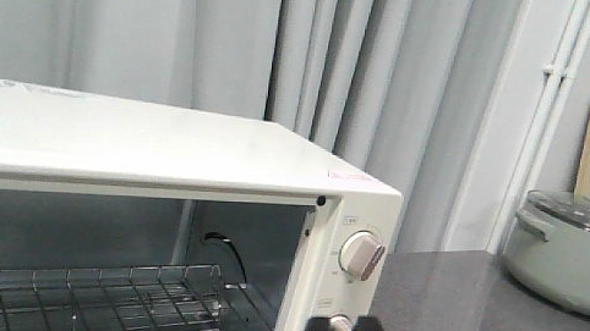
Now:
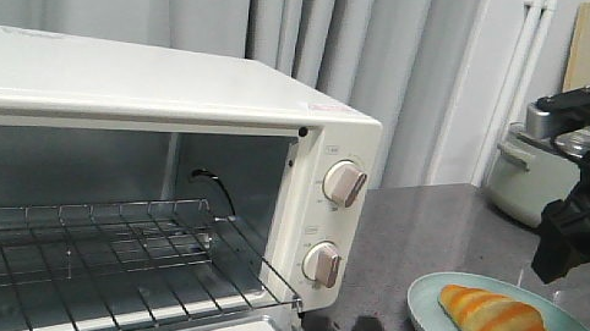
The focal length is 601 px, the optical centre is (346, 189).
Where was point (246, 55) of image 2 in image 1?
[265, 115]
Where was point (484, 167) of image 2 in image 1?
[500, 235]
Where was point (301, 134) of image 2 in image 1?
[319, 203]
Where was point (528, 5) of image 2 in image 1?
[547, 73]
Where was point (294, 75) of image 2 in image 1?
[312, 136]
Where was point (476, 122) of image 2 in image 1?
[493, 187]
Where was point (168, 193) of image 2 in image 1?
[179, 254]
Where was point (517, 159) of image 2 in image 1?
[535, 228]
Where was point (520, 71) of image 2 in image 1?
[539, 138]
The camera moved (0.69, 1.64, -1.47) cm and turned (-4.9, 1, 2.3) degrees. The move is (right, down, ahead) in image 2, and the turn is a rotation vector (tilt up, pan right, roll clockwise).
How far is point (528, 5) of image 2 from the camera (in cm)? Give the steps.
In image 1: (547, 73)
Lens distortion: small
Corrected for the turn = (547, 73) rotated by (4.9, -1, -2.3) degrees = (534, 12)
Shift in y = 12 - 5 = 7 px, too small to triangulate
Depth by eye: about 105.3 cm
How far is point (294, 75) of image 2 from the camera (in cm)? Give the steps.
In image 1: (312, 136)
Lens distortion: small
Corrected for the turn = (312, 136) rotated by (4.9, -1, -2.3) degrees = (298, 85)
Shift in y = 85 - 75 = 10 px
Pixels from centre = 85 - 189 = -104 px
Depth = (focal length * move down - pixels from centre * move ahead) / shift = (601 * 1.64 - (-104) * (-1.47)) / 10 = (985.64 - 152.88) / 10 = 832.76 / 10 = 83.3 cm
